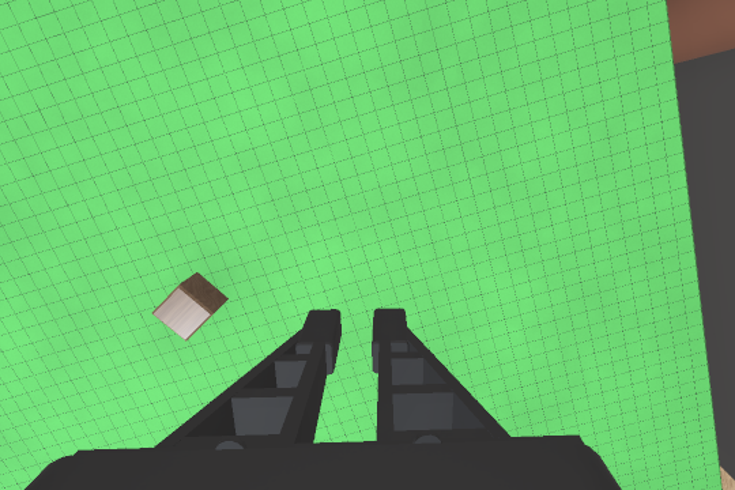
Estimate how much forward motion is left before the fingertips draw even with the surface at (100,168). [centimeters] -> 10.5 cm
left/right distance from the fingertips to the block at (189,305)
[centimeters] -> left by 9.6 cm
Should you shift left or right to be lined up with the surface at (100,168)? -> left
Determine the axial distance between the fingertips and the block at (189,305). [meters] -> 0.079 m
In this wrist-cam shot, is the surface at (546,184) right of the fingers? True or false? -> true
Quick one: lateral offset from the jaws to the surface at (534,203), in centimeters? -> right by 9.6 cm
